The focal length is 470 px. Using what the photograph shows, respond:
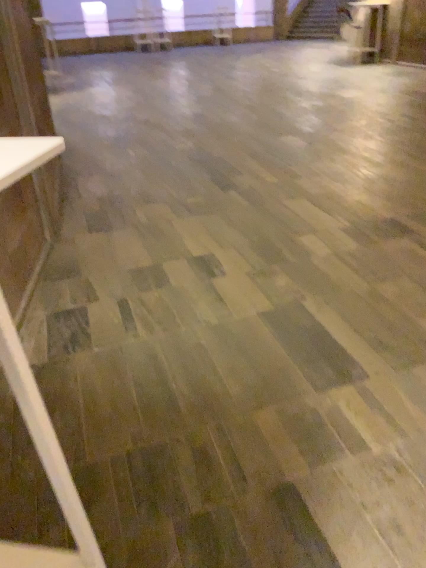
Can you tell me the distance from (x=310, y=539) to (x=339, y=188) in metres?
3.04

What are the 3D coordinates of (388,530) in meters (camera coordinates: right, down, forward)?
(0.51, 0.73, 1.37)

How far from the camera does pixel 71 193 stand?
4.00m

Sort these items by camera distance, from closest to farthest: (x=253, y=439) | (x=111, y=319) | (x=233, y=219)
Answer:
(x=253, y=439) → (x=111, y=319) → (x=233, y=219)

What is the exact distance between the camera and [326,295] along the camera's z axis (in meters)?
2.49

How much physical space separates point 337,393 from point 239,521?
669 millimetres

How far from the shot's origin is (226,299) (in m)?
2.49

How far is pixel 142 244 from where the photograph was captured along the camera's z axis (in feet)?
10.3

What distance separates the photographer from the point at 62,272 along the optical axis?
281 centimetres

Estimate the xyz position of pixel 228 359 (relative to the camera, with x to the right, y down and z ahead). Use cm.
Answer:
(7, 36, 207)

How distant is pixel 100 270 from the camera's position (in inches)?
111

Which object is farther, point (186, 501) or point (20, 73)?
point (20, 73)

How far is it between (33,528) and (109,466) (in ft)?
0.93

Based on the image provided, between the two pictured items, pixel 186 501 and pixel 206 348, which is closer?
pixel 186 501

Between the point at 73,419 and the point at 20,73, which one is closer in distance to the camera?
the point at 73,419

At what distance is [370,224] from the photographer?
129 inches

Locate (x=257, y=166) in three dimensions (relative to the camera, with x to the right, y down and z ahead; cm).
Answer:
(43, -106, 451)

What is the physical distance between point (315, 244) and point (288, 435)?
1591 mm

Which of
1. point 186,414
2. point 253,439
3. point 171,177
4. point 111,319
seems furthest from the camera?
point 171,177

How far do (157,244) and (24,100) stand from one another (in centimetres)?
113

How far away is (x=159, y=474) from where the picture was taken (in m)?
1.57

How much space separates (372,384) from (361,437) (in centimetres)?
29

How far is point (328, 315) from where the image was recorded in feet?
7.65
